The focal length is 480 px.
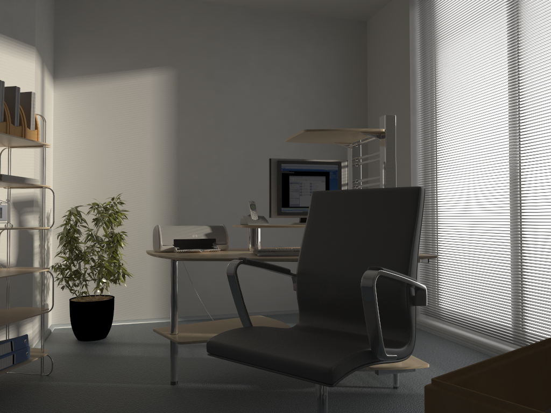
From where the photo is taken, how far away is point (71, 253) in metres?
3.61

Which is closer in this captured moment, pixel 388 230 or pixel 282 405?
pixel 388 230

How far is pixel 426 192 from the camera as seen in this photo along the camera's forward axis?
408 centimetres

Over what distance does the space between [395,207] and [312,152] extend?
3067mm

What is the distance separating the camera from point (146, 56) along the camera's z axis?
435 cm

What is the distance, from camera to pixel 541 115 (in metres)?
3.07

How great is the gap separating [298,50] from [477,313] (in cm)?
295

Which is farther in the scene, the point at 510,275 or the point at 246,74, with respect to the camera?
the point at 246,74

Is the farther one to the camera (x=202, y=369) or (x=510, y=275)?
(x=510, y=275)

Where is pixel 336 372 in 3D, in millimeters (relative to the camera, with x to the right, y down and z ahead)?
(161, 443, 1269)

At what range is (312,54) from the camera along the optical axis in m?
4.81

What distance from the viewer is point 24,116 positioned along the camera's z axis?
2730mm

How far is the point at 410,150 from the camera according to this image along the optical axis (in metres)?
4.19

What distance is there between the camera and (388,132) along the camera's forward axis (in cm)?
292

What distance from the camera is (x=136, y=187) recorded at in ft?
14.1

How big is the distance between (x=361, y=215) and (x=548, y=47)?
1967 mm

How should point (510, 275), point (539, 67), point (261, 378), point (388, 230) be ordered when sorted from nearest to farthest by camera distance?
point (388, 230), point (261, 378), point (539, 67), point (510, 275)

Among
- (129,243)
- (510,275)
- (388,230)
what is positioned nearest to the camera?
(388,230)

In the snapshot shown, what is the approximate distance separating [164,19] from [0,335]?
2.98m

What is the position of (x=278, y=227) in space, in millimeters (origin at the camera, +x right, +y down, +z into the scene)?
(21, 123, 2843)

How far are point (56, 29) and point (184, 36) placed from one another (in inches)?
43.2

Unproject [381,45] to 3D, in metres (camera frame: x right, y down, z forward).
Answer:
(1.05, -1.58, 4.69)

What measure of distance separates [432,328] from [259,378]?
1.76 metres
